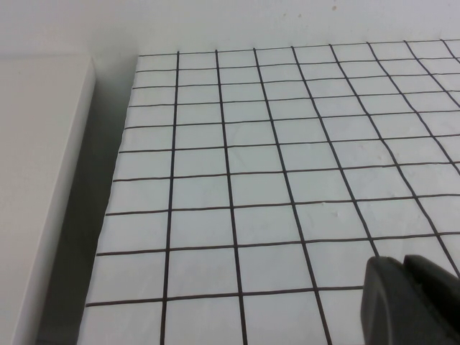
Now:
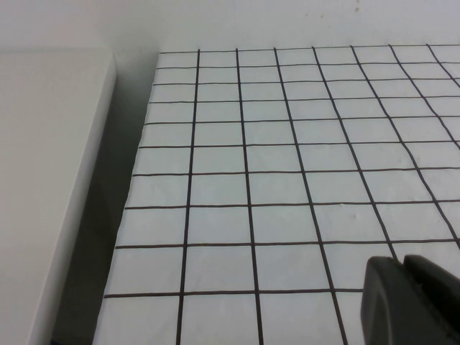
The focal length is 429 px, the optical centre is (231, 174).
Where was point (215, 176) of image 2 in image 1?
[197, 179]
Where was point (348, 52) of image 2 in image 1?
[327, 51]
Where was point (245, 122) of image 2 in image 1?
[226, 123]
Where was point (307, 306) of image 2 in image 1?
[291, 306]
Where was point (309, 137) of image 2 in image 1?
[290, 137]
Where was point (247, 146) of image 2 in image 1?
[228, 147]
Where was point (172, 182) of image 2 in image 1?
[154, 186]
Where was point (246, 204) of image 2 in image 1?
[228, 206]
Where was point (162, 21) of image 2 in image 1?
[140, 23]
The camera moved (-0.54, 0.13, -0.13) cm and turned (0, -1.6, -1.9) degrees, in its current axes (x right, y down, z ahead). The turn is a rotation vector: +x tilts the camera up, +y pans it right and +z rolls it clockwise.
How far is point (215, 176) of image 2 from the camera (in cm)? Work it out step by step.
Match in image 1: (197, 179)
Lens distortion: small
Corrected for the turn = (197, 179) rotated by (0, 1.6, 1.9) degrees = (209, 178)
Parallax in x = 209 - 215 = -6 px, too small to triangulate
Estimated depth: about 38.4 cm
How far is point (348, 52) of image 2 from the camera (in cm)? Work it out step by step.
Match in image 1: (327, 51)
Lens distortion: small
Corrected for the turn = (327, 51) rotated by (0, 1.6, 1.9) degrees = (344, 54)
Parallax in x = 344 - 348 = -4 px, too small to triangulate
Estimated depth: about 57.1 cm
